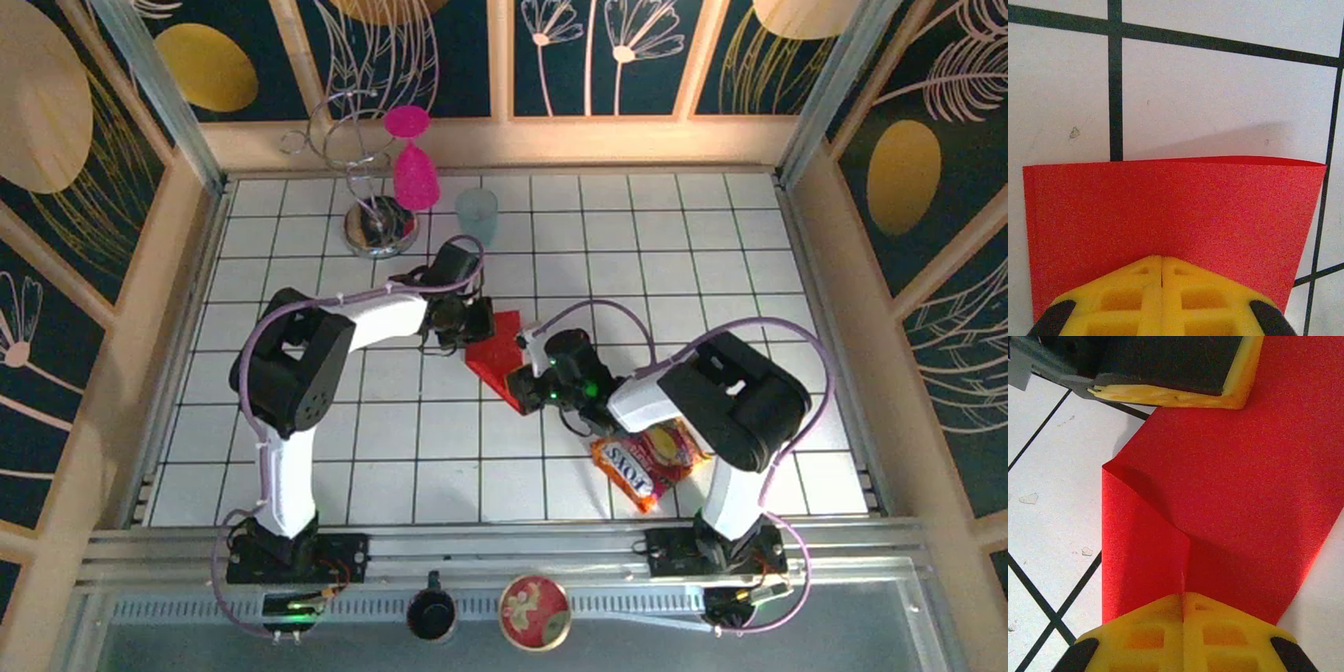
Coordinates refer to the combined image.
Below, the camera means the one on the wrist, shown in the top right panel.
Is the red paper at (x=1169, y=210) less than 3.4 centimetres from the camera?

no

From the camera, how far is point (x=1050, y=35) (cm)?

~6.6 centimetres

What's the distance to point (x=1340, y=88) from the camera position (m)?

~0.126 metres

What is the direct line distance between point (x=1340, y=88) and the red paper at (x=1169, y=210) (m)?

~0.097 metres

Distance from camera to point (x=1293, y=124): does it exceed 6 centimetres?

yes

